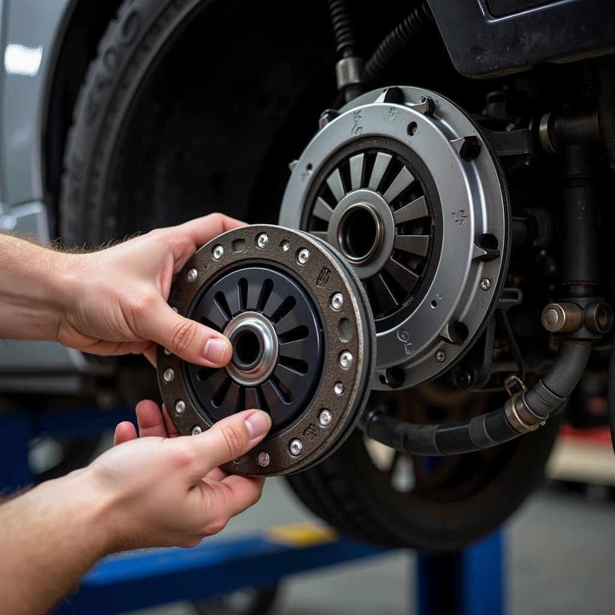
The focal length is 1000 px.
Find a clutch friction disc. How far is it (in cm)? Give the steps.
Location: (274, 344)
Edges: (257, 224), (292, 471)
Size in the image = √((292 - 257)² + (471 - 224)²) = 249 px
Real size ≈ 18.5 cm
Distance from the camera = focal length × real size / size in the image = 1000 × 18.5 / 249 = 74.3 cm
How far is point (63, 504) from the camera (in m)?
0.679
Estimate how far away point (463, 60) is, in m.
0.708
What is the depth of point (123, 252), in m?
0.832
